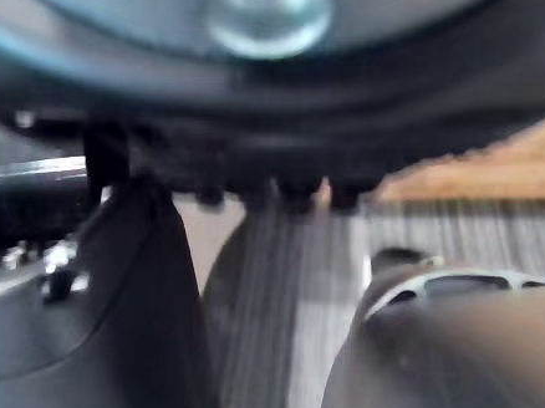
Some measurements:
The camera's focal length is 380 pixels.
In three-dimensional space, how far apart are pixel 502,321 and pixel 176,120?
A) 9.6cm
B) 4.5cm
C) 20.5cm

A

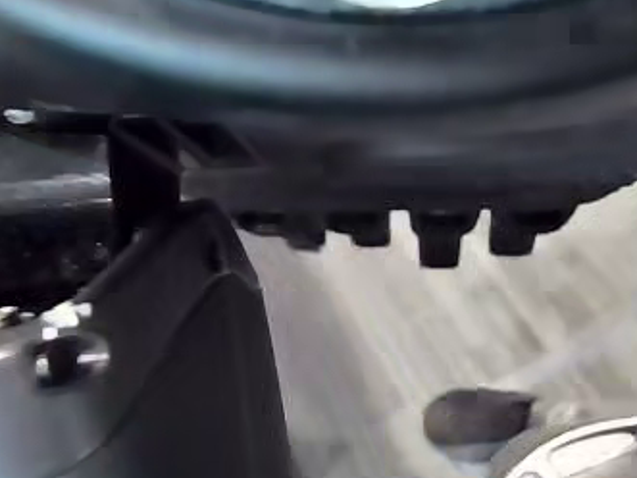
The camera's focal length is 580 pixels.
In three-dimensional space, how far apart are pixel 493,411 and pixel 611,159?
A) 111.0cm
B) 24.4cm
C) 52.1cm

C

